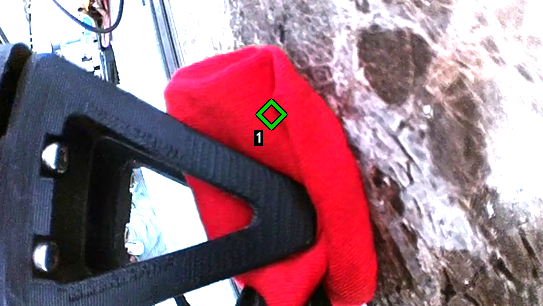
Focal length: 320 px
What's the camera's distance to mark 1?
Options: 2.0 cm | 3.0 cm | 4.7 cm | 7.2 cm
7.2 cm
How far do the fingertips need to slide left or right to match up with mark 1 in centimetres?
0.3 cm left
